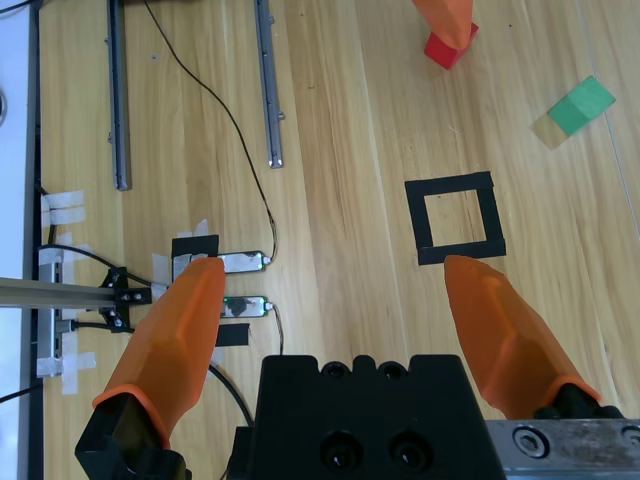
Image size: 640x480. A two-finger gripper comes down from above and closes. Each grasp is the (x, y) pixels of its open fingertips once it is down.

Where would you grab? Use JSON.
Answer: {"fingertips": [[553, 97], [591, 129]]}

